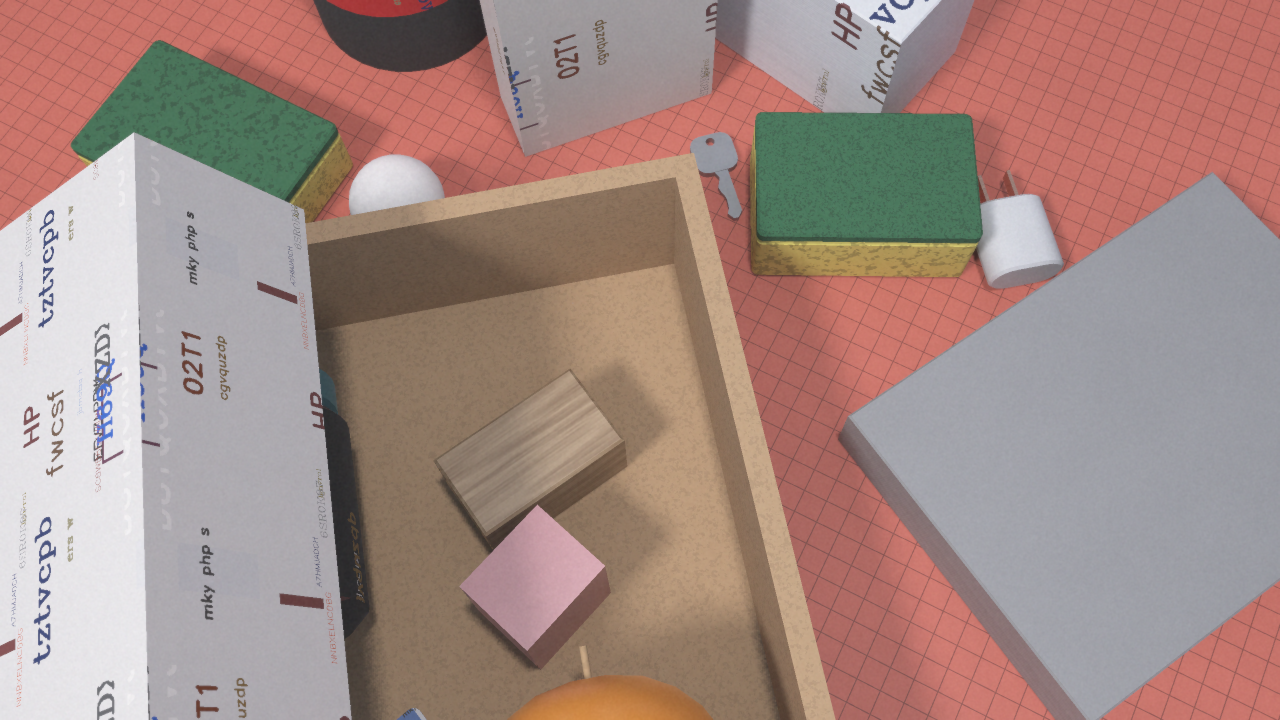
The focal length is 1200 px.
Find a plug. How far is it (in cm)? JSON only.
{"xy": [1016, 239], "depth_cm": 49.4}
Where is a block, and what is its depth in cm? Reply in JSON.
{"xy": [534, 458], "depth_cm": 44.3}
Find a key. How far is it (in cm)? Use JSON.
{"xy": [718, 166], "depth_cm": 52.8}
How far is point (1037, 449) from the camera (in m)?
0.449
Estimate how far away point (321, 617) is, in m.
0.320
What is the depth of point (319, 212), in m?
0.527
